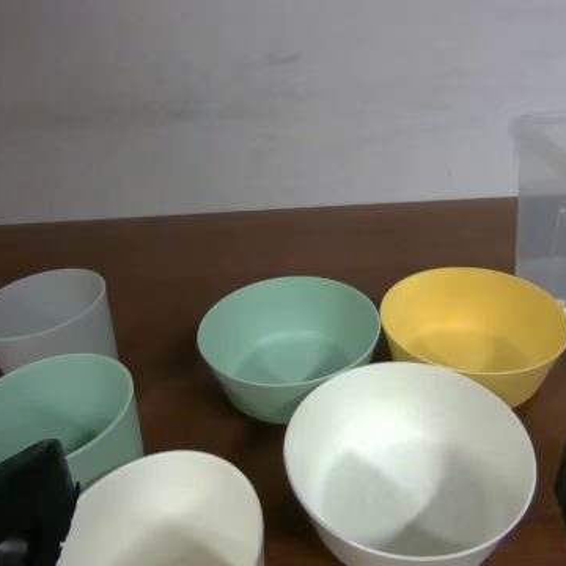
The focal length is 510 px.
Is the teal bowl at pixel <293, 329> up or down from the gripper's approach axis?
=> down
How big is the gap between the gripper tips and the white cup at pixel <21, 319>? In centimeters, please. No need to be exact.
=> approximately 30 cm
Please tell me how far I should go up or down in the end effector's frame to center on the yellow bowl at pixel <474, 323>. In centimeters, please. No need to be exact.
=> down: 13 cm
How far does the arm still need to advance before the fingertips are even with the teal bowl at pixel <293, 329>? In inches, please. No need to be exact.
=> approximately 11 in
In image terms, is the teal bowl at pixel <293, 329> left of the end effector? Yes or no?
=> yes
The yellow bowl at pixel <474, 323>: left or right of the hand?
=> right
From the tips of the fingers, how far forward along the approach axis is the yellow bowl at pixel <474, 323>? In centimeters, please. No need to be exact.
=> approximately 27 cm
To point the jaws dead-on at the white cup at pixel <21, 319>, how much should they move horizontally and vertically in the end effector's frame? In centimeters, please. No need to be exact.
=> left: 19 cm / down: 9 cm
